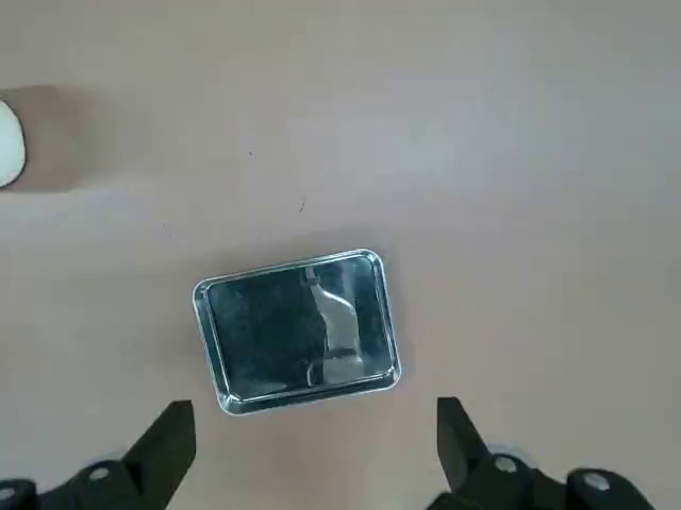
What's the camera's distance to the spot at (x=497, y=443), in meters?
0.614 m.
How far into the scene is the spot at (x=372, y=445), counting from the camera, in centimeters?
61.5 cm.
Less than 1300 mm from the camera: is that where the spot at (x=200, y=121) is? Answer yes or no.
Yes.
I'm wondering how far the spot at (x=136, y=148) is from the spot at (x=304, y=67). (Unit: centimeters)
25.1 cm.
